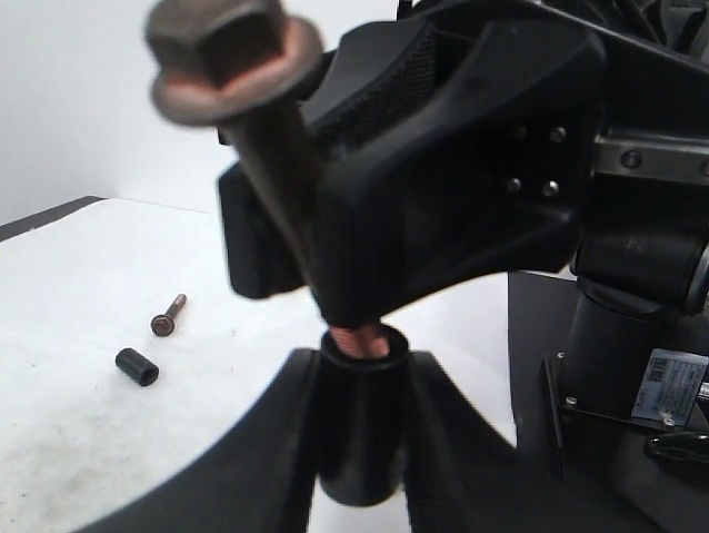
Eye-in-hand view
depth of the spot at [130, 163]
[cm]

78.0 cm.

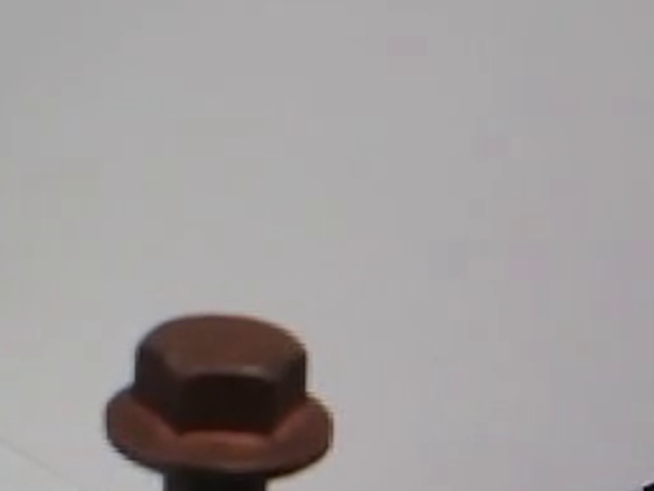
depth of the spot at [640, 138]
[cm]

63.9 cm.

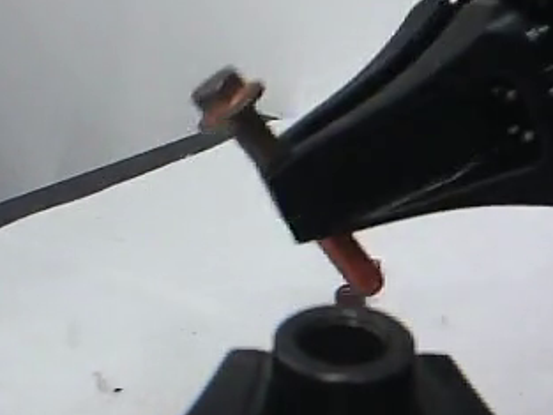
depth of the spot at [55, 16]
[cm]

109.3 cm.

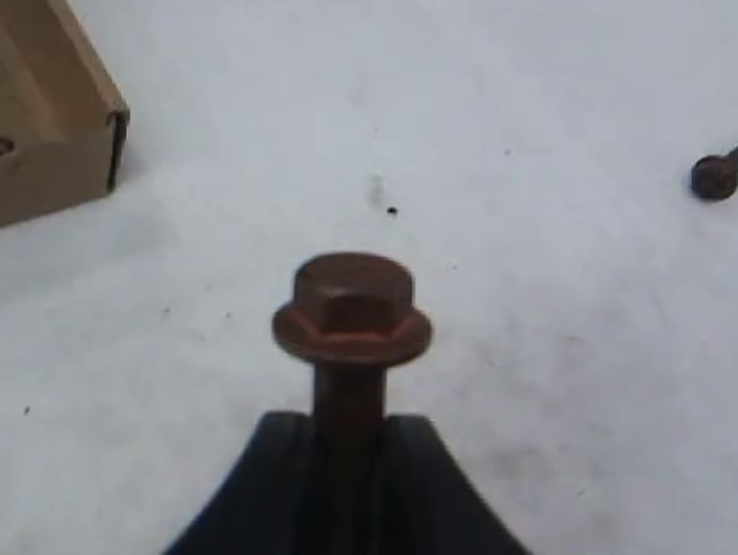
depth of the spot at [537, 393]
[cm]

30.1 cm.

